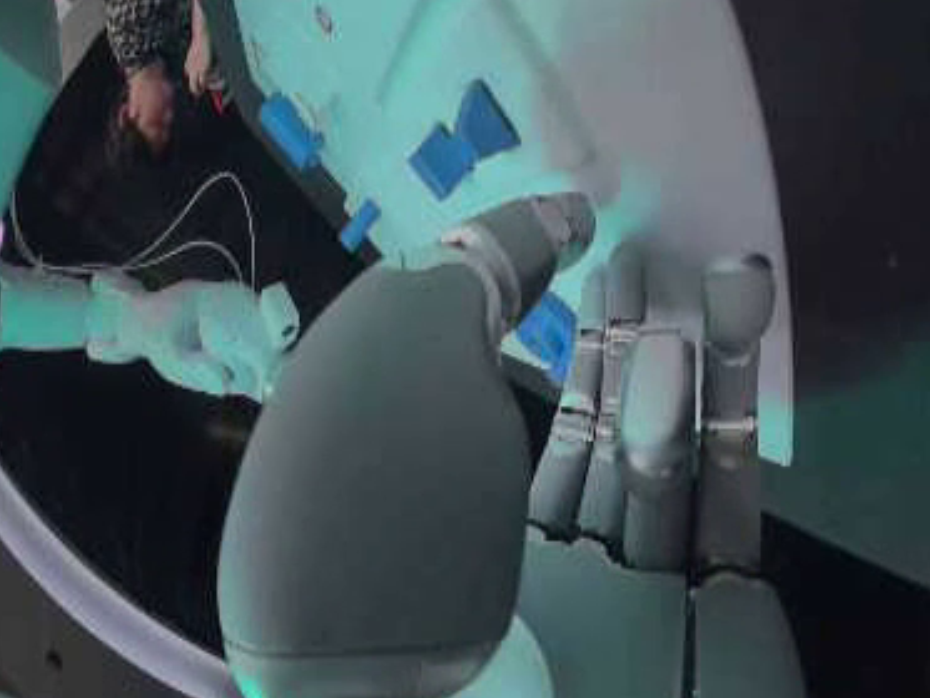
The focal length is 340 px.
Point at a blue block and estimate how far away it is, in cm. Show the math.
Position in the image: (482, 123)
Edge pixels: (464, 96), (498, 151)
Size in pixels = √((498 − 464)² + (151 − 96)²) = 65 px
Actual size ≈ 1.9 cm
Distance = focal length × actual size / size in pixels = 340 × 1.9 / 65 = 9.9 cm
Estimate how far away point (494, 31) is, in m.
0.084
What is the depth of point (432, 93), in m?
0.123
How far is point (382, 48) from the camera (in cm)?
11.6
